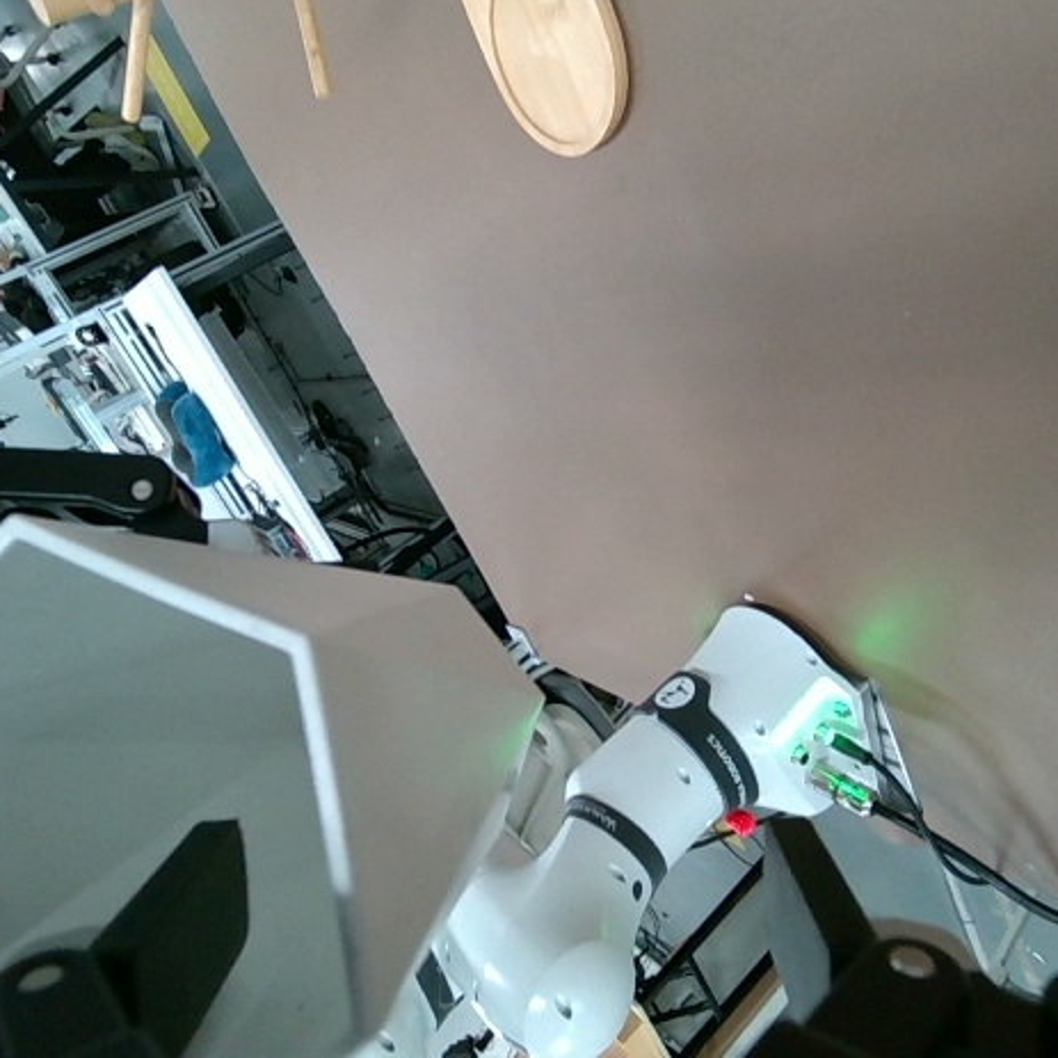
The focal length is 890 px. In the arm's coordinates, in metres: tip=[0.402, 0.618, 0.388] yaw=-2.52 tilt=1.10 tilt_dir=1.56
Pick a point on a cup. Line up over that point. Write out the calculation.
Cup: pixel (81, 736)
Spot straight below the gripper: (505, 834)
Error right in the image ≈ -0.073 m
Error up in the image ≈ -0.004 m
Image right, in the arm's axes = (cos(yaw), sin(yaw)) = (cos(-2.52), sin(-2.52)) = (-0.813, -0.582)
Image up, in the arm's axes = (-sin(yaw), cos(yaw)) = (0.582, -0.813)
Move = error right × image right + error up × image up = -0.073 × (-0.813, -0.582) + (-0.004) × (0.582, -0.813) = (0.057, 0.046) m
New position = tip + move = (0.402, 0.618) + (0.057, 0.046) = (0.459, 0.664) m
Length of the move = √(0.057² + 0.046²) = 0.073 m
Lined up to begin with (within 0.02 m)? 0.073 ≥ 0.02, so no
